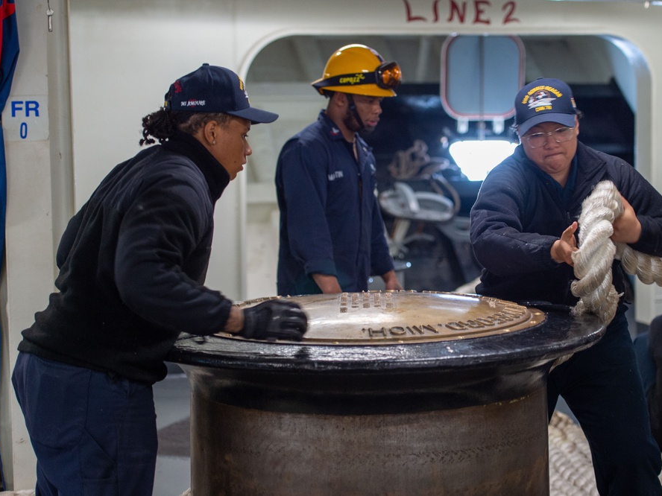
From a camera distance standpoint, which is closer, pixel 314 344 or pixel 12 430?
pixel 314 344

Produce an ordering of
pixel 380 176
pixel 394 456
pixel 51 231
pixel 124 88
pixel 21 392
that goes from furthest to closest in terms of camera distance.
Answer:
pixel 380 176, pixel 124 88, pixel 51 231, pixel 21 392, pixel 394 456

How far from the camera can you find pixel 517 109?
2.35 metres

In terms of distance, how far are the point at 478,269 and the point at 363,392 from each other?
18.8ft

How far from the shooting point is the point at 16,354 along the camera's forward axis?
283cm

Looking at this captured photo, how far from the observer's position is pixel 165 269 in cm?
155

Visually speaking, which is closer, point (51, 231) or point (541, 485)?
point (541, 485)

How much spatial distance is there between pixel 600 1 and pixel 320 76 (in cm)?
340

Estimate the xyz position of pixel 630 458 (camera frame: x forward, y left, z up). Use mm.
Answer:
(2071, -798, -561)

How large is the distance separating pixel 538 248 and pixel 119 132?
3.29 m

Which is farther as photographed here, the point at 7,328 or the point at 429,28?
the point at 429,28

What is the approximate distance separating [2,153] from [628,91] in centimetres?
626

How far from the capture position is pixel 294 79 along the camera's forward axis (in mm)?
7859

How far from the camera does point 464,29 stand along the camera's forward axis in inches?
199

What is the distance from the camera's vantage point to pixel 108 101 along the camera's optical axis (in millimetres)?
4672

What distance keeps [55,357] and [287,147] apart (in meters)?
1.67

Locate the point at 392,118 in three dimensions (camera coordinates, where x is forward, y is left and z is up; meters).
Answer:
(7.83, -0.62, 1.30)

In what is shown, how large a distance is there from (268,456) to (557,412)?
8.06 feet

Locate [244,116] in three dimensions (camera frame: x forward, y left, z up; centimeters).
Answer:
(187, 21, 31)

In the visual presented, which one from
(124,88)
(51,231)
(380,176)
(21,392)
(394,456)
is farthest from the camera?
(380,176)

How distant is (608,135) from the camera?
25.9ft

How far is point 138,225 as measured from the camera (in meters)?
1.57

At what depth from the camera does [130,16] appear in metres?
4.68
